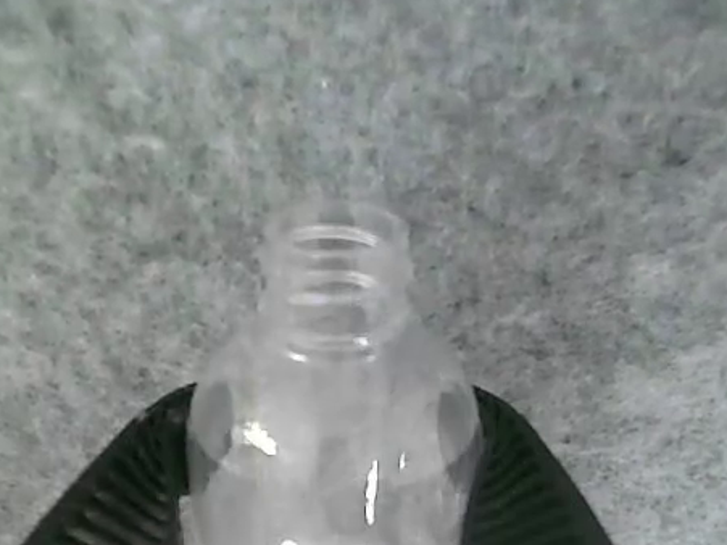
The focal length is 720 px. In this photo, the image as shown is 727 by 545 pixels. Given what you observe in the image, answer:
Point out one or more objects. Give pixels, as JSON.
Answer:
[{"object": "clear bottle", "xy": [332, 386]}]

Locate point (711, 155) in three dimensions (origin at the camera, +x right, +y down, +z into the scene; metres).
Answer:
(0.054, -0.018, 0.114)

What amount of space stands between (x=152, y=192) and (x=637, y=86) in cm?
7.7

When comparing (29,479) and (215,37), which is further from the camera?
(29,479)

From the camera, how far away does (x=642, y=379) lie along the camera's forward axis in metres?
0.130

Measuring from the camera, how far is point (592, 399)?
0.132m

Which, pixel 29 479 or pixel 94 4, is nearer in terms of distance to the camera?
pixel 94 4

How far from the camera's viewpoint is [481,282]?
4.85 inches

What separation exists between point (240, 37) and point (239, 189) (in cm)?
2.3

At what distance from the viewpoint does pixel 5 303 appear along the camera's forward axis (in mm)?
127

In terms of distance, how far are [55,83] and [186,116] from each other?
0.020 meters

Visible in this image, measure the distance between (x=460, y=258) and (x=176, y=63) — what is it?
54 millimetres

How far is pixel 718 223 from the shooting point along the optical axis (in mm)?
118

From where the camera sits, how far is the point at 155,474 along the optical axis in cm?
10.2

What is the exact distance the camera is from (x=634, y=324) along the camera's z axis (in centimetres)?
12.6

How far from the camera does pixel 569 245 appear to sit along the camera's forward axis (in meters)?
0.120

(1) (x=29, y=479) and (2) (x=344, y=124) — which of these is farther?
(1) (x=29, y=479)

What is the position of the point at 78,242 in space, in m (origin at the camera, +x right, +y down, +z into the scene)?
(-0.048, -0.005, 0.122)
